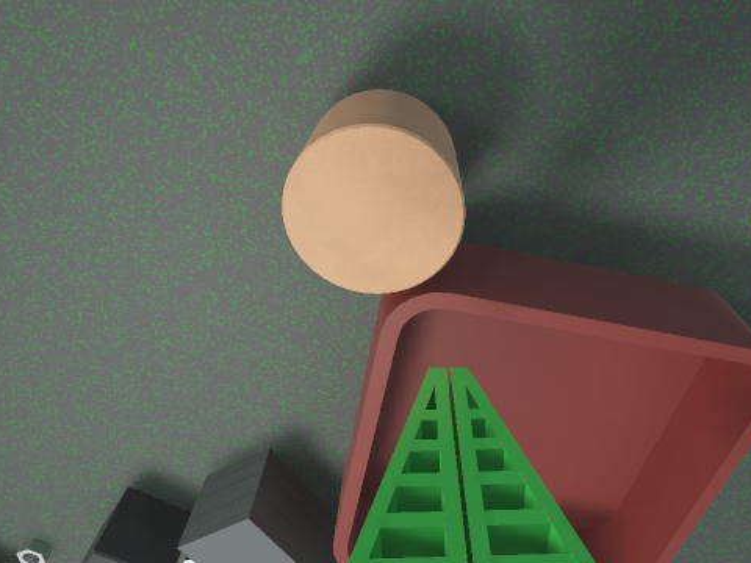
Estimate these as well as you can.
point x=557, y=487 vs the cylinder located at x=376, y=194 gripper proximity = The cylinder located at x=376, y=194
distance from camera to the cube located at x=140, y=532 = 26.8 cm
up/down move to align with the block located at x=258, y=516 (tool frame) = 10.3 cm down
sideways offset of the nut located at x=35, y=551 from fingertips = 20.6 cm to the left
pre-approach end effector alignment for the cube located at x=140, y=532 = 13.8 cm to the left / 13.3 cm down
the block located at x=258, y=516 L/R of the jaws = Left
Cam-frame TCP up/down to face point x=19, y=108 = Up
